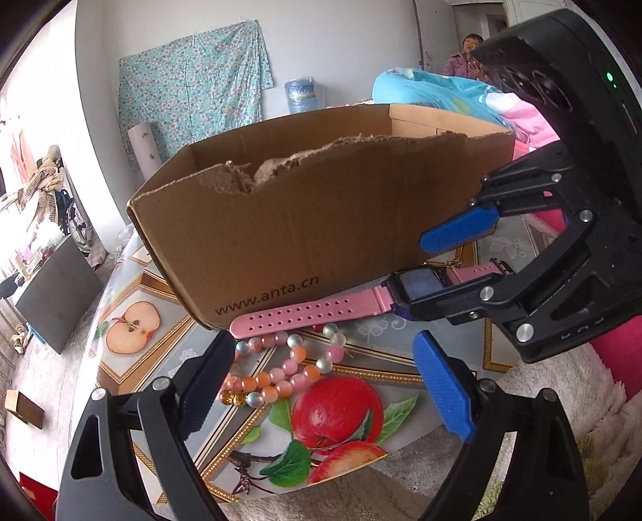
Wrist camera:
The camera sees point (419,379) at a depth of 5 inches.
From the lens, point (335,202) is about 5 inches away.
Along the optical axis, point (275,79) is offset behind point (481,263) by 55 inches.
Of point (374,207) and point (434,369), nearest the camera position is point (434,369).
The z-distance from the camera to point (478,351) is 5 inches.
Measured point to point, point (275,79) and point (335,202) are 85 inches apart.
